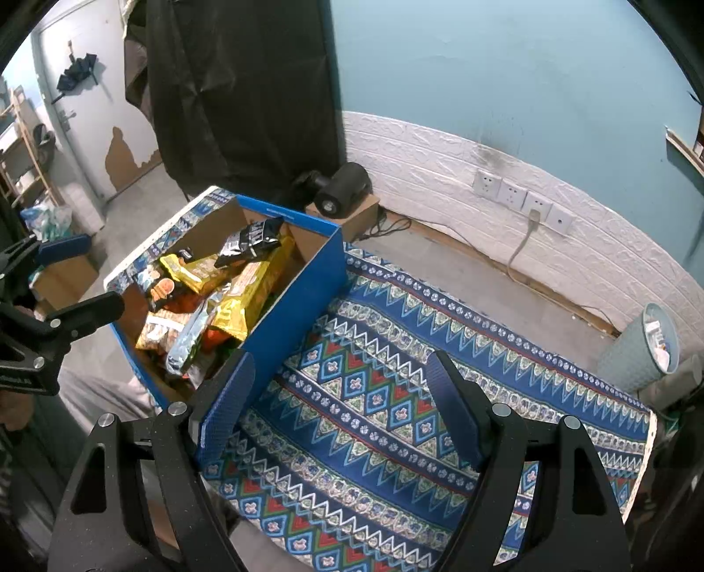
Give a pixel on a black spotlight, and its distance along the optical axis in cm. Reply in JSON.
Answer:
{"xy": [341, 192], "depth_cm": 88.4}

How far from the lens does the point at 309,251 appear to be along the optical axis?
42.3 cm

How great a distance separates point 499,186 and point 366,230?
0.526 meters

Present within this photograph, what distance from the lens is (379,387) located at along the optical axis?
319 millimetres

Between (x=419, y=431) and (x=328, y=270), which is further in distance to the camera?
(x=328, y=270)

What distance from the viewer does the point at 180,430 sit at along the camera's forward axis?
0.200ft

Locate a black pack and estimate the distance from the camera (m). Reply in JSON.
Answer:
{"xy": [253, 240], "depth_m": 0.319}

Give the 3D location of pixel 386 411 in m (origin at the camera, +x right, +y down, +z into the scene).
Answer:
(0.056, 0.154, 0.304)

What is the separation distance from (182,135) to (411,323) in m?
0.752

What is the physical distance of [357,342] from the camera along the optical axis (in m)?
0.345

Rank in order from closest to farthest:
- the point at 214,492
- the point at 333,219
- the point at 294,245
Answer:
the point at 214,492
the point at 294,245
the point at 333,219

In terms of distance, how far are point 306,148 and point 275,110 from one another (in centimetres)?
19.8

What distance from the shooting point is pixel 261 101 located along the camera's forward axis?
59.2 cm

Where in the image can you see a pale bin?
(647, 348)

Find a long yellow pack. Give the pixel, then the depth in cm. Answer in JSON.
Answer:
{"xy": [251, 291], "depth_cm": 28.2}

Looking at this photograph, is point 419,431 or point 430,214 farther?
point 430,214

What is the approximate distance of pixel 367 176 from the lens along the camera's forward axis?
3.189 ft

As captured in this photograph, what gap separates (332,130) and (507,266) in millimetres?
783

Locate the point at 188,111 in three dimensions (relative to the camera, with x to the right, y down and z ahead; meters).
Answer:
(-0.387, -0.438, 0.505)

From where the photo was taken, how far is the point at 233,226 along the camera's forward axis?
459 millimetres

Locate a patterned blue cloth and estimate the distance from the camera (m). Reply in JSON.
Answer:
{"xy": [396, 352], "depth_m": 0.342}

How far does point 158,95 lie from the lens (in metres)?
0.483
